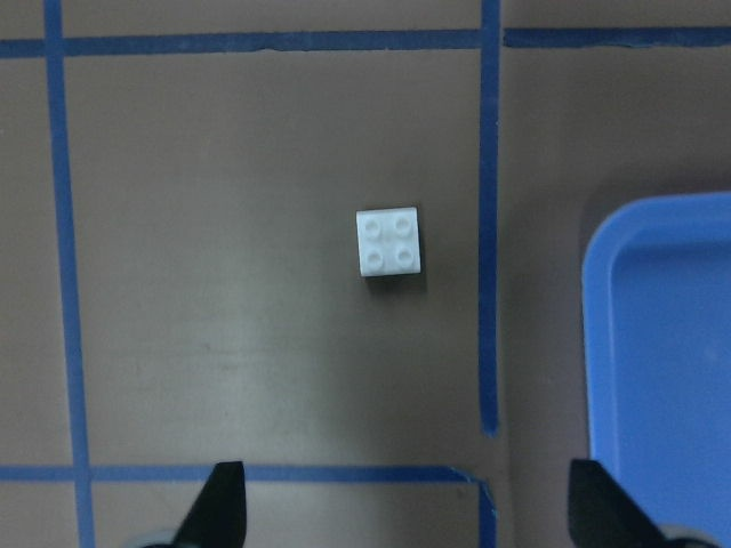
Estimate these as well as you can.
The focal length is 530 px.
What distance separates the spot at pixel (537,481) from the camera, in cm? 30.6
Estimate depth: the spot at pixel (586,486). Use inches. 5.3
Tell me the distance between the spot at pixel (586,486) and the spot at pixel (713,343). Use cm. 21.0
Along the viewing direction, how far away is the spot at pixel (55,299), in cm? 30.7
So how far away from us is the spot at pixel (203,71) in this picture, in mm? 289
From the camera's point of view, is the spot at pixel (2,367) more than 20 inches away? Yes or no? no
